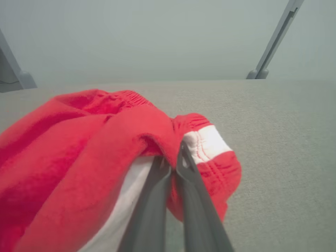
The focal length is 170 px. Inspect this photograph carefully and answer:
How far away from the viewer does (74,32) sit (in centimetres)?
57.1

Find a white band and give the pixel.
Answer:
[206,143]

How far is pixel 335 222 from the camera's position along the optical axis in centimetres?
22.3

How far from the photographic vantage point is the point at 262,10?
2.040ft

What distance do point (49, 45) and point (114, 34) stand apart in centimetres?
21.7

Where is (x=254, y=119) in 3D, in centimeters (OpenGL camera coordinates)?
(17.9, 1.3, -34.6)

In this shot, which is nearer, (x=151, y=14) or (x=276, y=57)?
(x=151, y=14)

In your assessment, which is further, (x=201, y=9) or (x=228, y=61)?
(x=228, y=61)

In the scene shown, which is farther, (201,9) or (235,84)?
(201,9)

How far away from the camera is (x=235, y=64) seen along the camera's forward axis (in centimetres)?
77.5

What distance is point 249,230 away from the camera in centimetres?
20.7

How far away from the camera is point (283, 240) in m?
0.204

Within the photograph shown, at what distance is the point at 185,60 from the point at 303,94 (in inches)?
17.28

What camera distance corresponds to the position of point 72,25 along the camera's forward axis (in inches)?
21.88

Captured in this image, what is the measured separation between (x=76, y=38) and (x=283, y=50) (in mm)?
858

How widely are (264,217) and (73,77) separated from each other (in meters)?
0.746

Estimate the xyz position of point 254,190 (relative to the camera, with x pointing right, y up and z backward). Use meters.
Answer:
(0.127, -0.094, -0.241)

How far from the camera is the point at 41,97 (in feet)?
1.163
